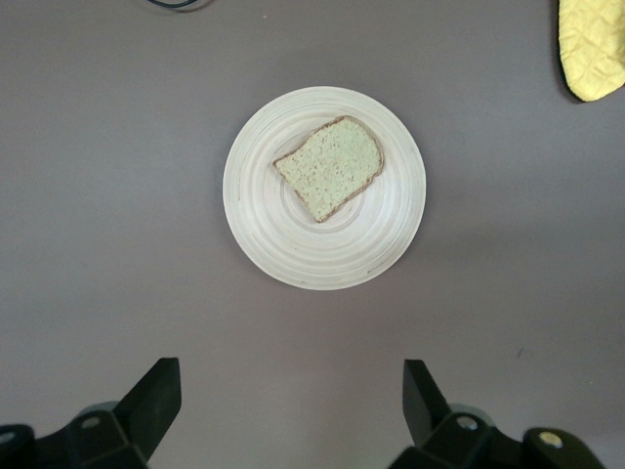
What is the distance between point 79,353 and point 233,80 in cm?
53.1

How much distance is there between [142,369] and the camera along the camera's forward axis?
0.657 meters

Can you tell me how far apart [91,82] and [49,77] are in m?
0.064

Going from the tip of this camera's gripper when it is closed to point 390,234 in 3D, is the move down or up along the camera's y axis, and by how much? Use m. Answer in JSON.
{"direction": "up", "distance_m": 0.070}

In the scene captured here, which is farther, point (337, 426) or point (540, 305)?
point (337, 426)

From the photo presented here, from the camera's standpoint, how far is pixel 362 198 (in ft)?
1.920

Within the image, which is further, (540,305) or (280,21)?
(540,305)

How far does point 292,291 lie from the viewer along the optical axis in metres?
0.635

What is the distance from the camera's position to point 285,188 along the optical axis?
1.933 feet

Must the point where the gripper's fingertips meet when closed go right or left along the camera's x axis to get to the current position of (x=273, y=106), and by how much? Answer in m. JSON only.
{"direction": "left", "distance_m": 0.050}

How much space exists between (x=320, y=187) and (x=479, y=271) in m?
0.299

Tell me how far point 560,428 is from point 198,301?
0.675 meters

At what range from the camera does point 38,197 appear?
1.996 feet

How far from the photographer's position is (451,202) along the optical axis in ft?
1.991

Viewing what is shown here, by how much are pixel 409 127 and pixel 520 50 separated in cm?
19.7

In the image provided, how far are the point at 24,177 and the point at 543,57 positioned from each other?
2.727 feet

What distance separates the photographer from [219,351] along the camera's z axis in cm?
65.1

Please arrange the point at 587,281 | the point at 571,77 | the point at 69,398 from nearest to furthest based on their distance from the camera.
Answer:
the point at 571,77, the point at 587,281, the point at 69,398

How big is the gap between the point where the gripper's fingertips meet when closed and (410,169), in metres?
0.454

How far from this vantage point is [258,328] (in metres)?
0.644

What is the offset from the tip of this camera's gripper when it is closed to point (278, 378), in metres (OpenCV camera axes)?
(-0.054, 0.181, 0.494)

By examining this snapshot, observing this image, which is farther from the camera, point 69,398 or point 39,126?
point 69,398

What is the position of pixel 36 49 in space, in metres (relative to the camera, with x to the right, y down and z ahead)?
(-0.424, -0.288, 0.571)

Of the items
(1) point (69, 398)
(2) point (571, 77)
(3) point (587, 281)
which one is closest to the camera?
(2) point (571, 77)

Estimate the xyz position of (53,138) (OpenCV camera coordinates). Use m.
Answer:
(-0.414, -0.159, 0.592)

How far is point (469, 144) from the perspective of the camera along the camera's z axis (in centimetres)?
59.0

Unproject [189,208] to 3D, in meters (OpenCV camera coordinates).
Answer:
(-0.203, -0.049, 0.612)
